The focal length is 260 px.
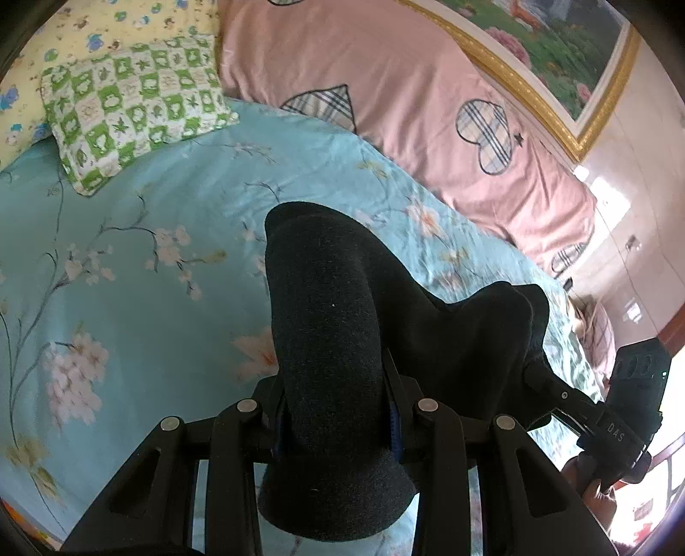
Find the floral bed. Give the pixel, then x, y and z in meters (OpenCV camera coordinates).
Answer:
(141, 300), at (-0.167, 0.011, 0.179)

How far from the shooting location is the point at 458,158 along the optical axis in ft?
1.695

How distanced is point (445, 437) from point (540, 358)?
16.3 centimetres

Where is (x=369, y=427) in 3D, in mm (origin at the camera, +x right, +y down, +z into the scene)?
(11, 46, 77)

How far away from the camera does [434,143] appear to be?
1.627 ft

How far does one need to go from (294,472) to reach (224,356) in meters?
0.145

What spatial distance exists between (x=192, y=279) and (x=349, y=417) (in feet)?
0.665

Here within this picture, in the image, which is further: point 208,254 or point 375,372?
point 208,254

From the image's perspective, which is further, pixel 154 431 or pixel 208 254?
pixel 208 254

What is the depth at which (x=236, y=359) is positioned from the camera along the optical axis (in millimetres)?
193

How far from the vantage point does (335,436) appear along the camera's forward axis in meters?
0.073

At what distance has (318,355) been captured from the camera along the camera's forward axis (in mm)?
87

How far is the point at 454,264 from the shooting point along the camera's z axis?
1.497 feet

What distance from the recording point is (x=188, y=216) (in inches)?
10.16

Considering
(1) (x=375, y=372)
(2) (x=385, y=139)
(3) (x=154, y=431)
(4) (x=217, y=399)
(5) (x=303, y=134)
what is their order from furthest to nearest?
(2) (x=385, y=139) → (5) (x=303, y=134) → (4) (x=217, y=399) → (1) (x=375, y=372) → (3) (x=154, y=431)

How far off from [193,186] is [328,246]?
275mm

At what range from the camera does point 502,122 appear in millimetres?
469

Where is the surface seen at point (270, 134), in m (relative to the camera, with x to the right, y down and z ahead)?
(-0.127, -0.293, 0.433)
